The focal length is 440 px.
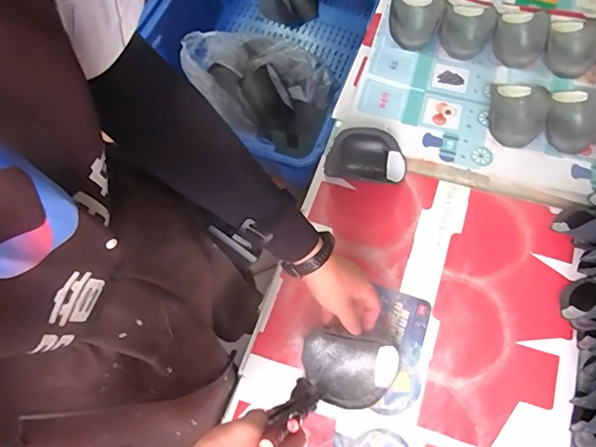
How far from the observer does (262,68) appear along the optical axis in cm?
95.0

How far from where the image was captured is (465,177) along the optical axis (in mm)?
743

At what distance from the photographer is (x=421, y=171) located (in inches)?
29.75

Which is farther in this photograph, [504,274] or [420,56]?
[420,56]

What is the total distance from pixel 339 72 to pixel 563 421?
0.886 meters

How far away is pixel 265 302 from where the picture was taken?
0.688m

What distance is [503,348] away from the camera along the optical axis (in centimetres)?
62.1

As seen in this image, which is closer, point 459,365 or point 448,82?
point 459,365

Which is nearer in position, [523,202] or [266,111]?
[523,202]

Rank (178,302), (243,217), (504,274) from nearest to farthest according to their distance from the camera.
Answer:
1. (178,302)
2. (243,217)
3. (504,274)

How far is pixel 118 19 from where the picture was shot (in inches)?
13.99

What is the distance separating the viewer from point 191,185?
1.592 feet

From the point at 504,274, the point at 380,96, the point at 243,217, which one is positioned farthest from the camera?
the point at 380,96

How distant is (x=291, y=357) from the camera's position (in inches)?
25.60

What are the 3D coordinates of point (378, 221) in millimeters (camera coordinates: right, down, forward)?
(136, -3, 720)

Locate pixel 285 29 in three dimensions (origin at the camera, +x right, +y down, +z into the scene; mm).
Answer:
(-28, -501, 1156)

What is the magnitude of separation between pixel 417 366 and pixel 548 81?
0.597 meters

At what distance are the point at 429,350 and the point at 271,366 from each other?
235 millimetres

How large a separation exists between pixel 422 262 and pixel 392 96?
326 millimetres

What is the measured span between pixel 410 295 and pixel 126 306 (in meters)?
0.417

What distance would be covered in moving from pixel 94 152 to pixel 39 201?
0.205ft

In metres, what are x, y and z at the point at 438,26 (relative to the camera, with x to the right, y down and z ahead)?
(0.283, -0.393, 0.854)

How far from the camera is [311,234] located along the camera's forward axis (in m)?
0.521
